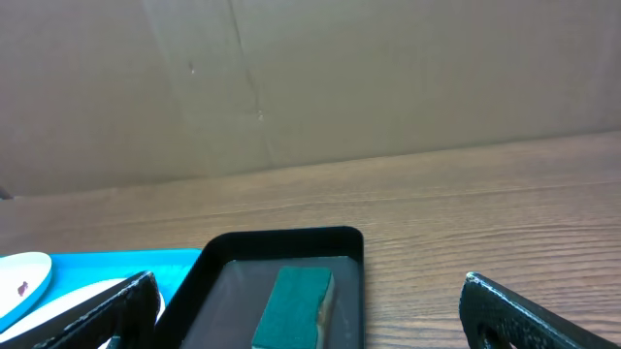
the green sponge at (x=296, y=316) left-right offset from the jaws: 0.4 inches to the left
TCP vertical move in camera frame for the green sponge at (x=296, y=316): down
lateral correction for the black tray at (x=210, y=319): 4.0 inches to the left
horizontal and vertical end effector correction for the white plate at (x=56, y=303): 11.0 inches to the left and 8.1 inches down
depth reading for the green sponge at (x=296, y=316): 10.8 inches
